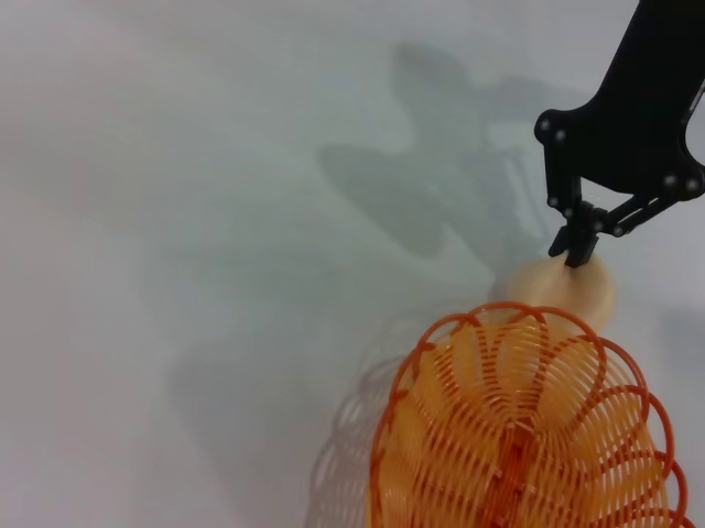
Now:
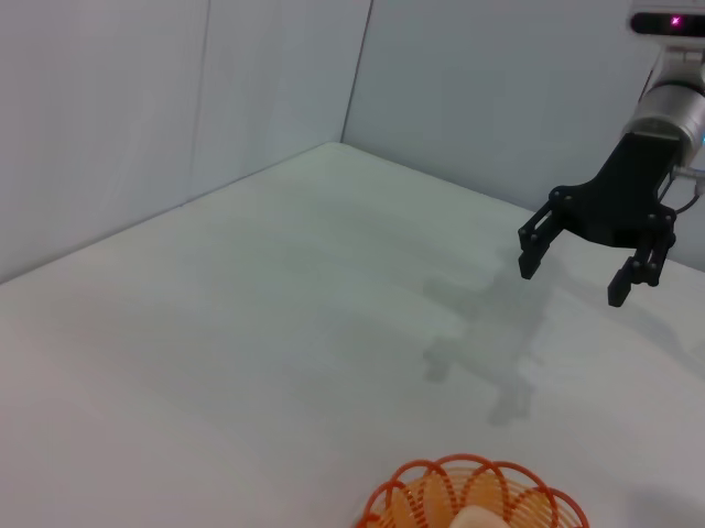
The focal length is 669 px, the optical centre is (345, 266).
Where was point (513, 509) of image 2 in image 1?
[552, 358]
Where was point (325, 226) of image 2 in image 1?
out of view
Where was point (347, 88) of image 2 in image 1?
out of view
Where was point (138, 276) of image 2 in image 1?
[55, 43]
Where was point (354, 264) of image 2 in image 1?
[339, 20]
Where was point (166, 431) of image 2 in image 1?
[121, 270]
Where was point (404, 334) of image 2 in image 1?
[407, 121]
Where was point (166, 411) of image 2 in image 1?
[118, 242]
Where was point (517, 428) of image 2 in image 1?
[540, 239]
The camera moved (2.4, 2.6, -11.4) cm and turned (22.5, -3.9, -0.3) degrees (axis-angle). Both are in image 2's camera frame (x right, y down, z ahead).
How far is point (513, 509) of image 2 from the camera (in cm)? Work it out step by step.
In image 1: (552, 358)
Lens distortion: small
Corrected for the turn = (552, 358) rotated by (-22.5, 3.9, 0.3) degrees = (638, 666)
Disparity in y = 666 - 509 = 157 px
Pixels from centre = 666 - 266 = 400 px
Depth = (focal length * move down - pixels from centre * move ahead) / disparity = (669 * 2.6 - 400 * (-11.4)) / 157 = (1739.4 - (-4560)) / 157 = 6299.4 / 157 = 40.1 cm
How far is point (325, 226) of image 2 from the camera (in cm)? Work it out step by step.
In image 1: out of view, so can't triangulate
Depth by eye ≈ 74.8 cm
